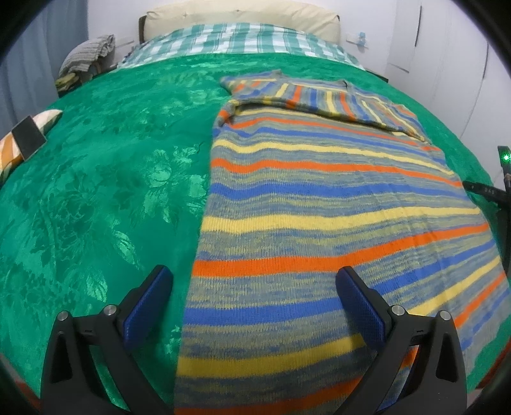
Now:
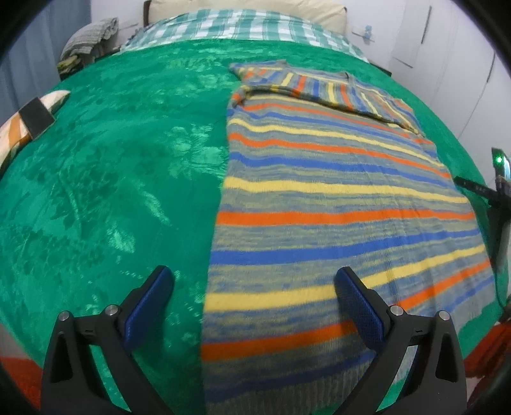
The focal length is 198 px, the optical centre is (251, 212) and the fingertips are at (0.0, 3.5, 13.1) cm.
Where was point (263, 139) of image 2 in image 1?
[252, 162]
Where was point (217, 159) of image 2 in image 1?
[199, 191]
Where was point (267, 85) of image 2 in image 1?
[259, 97]
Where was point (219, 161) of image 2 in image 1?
[201, 194]
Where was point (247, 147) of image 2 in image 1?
[233, 175]
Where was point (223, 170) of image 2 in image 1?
[204, 205]
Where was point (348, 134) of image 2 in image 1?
[352, 148]
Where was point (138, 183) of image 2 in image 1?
[113, 220]
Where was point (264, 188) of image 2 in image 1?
[251, 227]
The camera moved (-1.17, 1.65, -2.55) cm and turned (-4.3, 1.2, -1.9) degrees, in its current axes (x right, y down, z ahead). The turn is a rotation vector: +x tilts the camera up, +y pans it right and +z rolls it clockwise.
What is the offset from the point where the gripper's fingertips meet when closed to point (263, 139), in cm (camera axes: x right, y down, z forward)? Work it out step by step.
Match in image 1: (252, 162)
Lens distortion: small
With the camera's turn undone = (252, 162) rotated by (4.3, -1.2, 1.9) degrees = (250, 146)
Parallax in x = 250 − 263 = -13 px
Pixels from centre = 250 − 251 = -1 px
Depth = (focal length × move right − pixels from centre × move ahead) ÷ parallax = (198 × (-1.17) − (-1) × (-2.55)) ÷ (-13) = (-231.66 − 2.55) ÷ (-13) = -234.21 ÷ (-13) = 18.0 cm
Right of the camera ≈ 1.1 cm
Down from the camera ≈ -7.0 cm
From the fingertips = (right, down, depth) − fingertips = (1.1, -7.0, 18.0) − (0.0, 3.5, 13.1) = (1.1, -10.5, 4.9) cm
Between the fingers? no
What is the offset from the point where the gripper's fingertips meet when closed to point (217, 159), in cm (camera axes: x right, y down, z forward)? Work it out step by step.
Match in image 1: (199, 191)
Lens distortion: small
With the camera's turn undone = (199, 191) rotated by (4.3, -1.2, 1.9) degrees = (195, 174)
Parallax in x = 195 − 217 = -22 px
Pixels from centre = 195 − 251 = -56 px
Depth = (focal length × move right − pixels from centre × move ahead) ÷ parallax = (198 × (-1.17) − (-56) × (-2.55)) ÷ (-22) = (-231.66 − 142.8) ÷ (-22) = -374.46 ÷ (-22) = 17.0 cm
Right of the camera ≈ -3.0 cm
Down from the camera ≈ -4.7 cm
From the fingertips = (right, down, depth) − fingertips = (-3.0, -4.7, 17.0) − (0.0, 3.5, 13.1) = (-3.0, -8.2, 3.9) cm
Between the fingers? no
